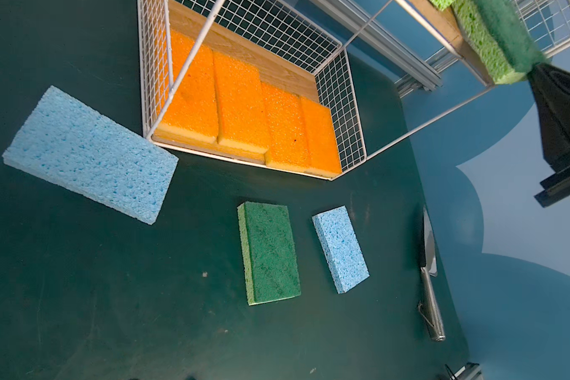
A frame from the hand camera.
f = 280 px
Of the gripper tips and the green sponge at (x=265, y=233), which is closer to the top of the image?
The green sponge at (x=265, y=233) is closer to the top edge than the gripper tips.
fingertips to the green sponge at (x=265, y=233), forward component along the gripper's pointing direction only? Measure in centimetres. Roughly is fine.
Looks like 24 cm.
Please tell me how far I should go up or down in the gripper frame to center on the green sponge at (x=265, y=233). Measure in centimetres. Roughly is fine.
You'd move 9 cm down.
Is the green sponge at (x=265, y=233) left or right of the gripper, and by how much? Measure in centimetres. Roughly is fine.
Best guess: 3 cm to the left.
